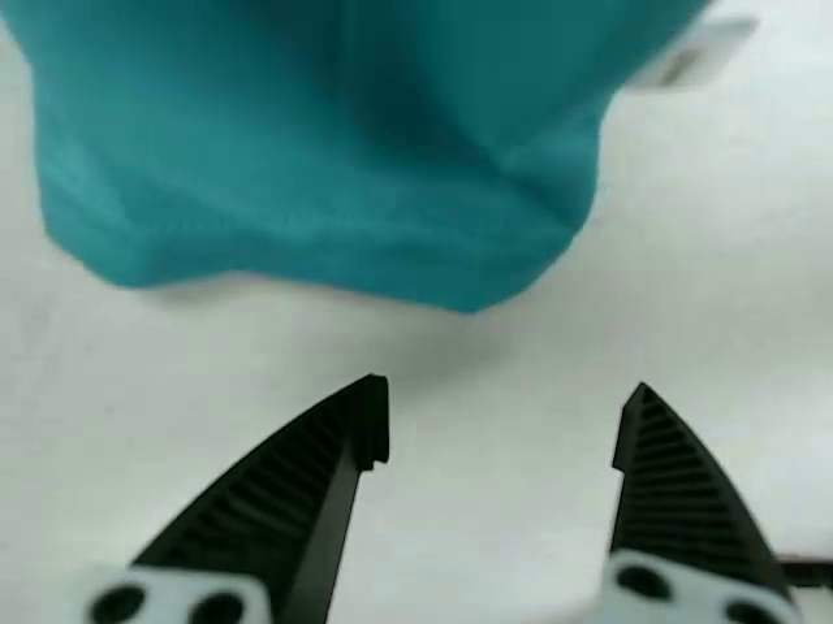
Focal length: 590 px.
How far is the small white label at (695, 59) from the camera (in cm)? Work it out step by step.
Physical size ≈ 1.1 cm
Edges: (678, 40), (711, 76)
Size in pixels = √((711 − 678)² + (76 − 40)²) = 49 px
Depth = focal length × physical size ÷ size in pixels = 590 × 1.1 ÷ 49 = 13.2 cm
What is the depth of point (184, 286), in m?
0.139
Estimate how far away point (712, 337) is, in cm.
15.6
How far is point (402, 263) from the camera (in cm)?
13.9
